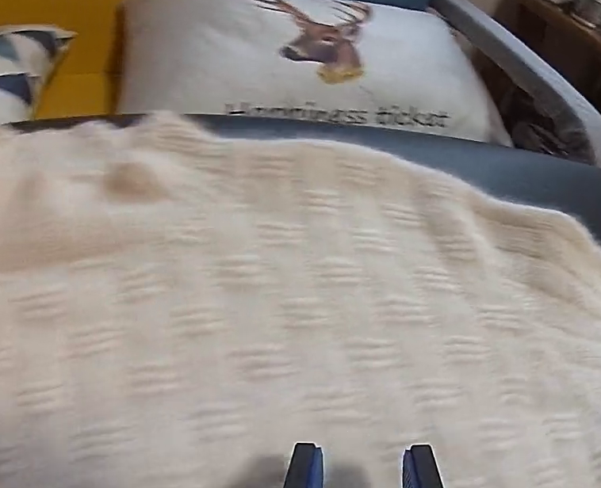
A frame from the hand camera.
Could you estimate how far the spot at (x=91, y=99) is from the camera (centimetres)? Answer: 63.1
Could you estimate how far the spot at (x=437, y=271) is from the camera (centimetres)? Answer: 20.0
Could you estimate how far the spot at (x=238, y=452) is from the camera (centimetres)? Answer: 12.8
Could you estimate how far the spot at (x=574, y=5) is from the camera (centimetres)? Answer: 93.0
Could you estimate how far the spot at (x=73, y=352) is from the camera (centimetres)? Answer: 13.9
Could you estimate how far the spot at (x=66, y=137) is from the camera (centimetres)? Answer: 22.2
